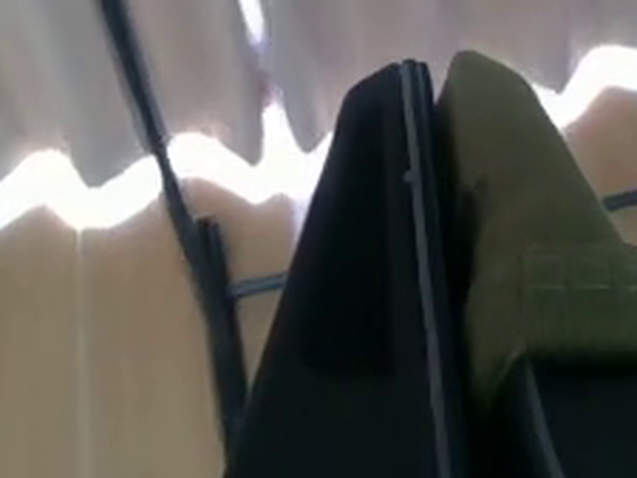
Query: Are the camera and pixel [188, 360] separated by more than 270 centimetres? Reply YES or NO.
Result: NO
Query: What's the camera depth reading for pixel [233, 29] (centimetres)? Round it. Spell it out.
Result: One hundred six centimetres
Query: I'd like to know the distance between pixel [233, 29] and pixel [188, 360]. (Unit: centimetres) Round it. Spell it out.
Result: Thirty-nine centimetres
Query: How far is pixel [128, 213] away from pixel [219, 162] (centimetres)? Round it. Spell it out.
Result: Thirteen centimetres
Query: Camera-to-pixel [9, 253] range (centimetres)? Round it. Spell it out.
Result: One hundred twenty centimetres
